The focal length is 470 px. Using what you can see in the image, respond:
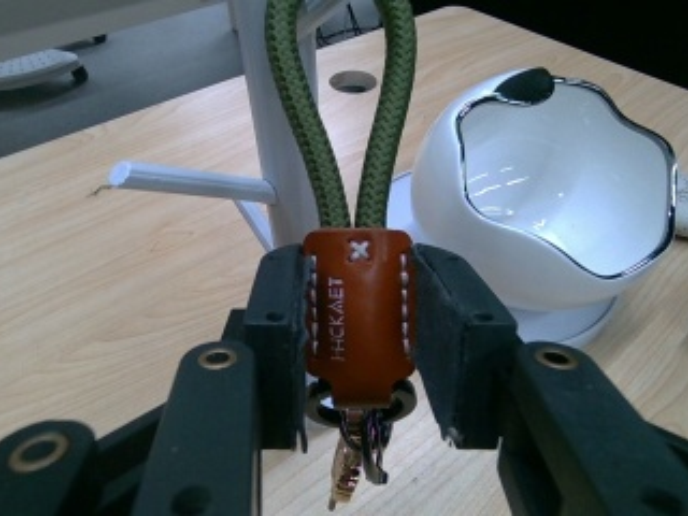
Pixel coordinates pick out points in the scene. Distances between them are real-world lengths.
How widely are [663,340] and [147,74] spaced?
1.809 meters

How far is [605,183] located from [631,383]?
0.377 ft

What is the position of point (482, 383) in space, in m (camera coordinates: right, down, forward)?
(0.023, 0.021, 0.079)

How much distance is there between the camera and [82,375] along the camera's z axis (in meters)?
0.252

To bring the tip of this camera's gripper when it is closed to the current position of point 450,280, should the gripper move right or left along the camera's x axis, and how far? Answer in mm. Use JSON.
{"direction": "right", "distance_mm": 18}

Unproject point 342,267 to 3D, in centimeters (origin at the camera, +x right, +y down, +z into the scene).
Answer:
(0.0, 0.2, 9.4)

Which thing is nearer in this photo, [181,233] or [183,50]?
[181,233]

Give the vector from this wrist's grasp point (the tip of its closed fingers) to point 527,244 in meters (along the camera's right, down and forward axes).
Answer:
(0.079, -0.014, 0.099)

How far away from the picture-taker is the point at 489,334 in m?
0.076

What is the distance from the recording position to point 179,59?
5.723 feet

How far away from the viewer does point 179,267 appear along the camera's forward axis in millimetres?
308

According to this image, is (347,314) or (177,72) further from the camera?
(177,72)

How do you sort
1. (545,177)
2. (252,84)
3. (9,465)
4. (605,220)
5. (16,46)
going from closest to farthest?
1. (9,465)
2. (252,84)
3. (605,220)
4. (545,177)
5. (16,46)

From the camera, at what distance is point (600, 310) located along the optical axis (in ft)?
0.912

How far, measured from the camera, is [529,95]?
0.238 metres

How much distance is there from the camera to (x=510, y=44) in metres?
0.548

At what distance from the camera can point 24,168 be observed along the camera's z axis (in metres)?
0.377

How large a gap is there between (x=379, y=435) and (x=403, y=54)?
0.265ft

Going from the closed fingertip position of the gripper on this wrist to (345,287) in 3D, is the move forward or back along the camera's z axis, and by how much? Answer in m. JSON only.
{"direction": "back", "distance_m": 0.020}

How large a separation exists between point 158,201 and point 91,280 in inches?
3.31

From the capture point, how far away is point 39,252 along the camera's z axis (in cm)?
31.3

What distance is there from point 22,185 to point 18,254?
3.24 inches

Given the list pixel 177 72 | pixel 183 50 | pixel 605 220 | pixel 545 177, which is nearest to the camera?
pixel 605 220

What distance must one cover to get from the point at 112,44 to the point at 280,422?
2.178 meters

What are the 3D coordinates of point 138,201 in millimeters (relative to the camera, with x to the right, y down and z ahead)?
(-160, -44, 352)

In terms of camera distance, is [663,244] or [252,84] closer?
[252,84]

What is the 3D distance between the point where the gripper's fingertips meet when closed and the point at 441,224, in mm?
135
